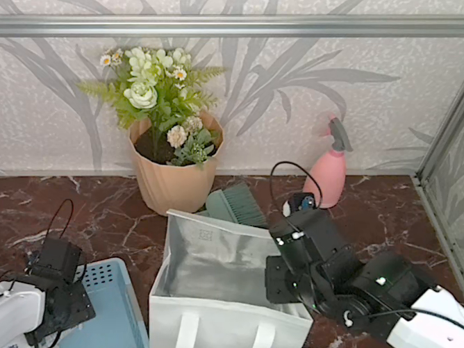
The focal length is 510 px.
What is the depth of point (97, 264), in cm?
97.2
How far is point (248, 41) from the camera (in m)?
1.02
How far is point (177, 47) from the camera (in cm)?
100.9
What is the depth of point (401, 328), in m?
0.49
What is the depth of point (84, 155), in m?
1.25
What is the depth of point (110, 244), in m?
1.11
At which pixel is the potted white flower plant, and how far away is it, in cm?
(174, 139), 103.2 cm
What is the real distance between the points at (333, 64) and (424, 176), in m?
0.41
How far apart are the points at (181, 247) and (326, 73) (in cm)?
49.0
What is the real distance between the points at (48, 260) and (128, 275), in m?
0.22
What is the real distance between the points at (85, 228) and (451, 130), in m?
0.84
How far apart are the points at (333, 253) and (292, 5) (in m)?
0.60
